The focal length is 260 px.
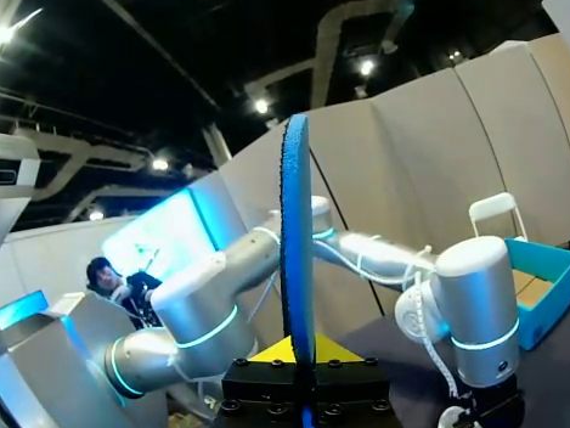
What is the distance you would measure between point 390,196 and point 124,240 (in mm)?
2201

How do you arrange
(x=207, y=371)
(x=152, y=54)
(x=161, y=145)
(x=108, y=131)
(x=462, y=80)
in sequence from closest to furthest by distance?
1. (x=207, y=371)
2. (x=462, y=80)
3. (x=152, y=54)
4. (x=108, y=131)
5. (x=161, y=145)

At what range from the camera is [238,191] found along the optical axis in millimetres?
2044

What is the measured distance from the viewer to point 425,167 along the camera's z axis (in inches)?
71.29

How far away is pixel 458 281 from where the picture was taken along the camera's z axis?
21.8 cm

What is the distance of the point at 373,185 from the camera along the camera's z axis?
5.880 ft

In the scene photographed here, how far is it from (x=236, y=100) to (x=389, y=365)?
5287mm

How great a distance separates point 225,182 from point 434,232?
179.7 centimetres

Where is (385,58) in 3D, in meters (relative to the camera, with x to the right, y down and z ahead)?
(2.026, -3.371, 4.423)

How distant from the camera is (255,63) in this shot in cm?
415.1

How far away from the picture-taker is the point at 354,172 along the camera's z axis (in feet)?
5.767

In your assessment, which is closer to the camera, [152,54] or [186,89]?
[152,54]

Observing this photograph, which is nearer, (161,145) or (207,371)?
(207,371)

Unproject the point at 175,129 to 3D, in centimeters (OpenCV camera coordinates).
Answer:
(-233.0, -182.5, 489.4)

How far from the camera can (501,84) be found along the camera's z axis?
1.297m

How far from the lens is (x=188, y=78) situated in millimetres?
3855

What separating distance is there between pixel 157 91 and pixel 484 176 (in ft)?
15.751

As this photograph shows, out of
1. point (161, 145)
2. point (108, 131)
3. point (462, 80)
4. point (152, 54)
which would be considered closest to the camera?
point (462, 80)

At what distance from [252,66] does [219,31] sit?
1.104 meters

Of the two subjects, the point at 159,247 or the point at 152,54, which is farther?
the point at 152,54

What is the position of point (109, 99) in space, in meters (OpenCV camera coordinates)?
(-2.988, -2.019, 3.280)

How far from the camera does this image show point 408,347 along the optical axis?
2.233 feet

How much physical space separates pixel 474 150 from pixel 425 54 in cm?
388.2
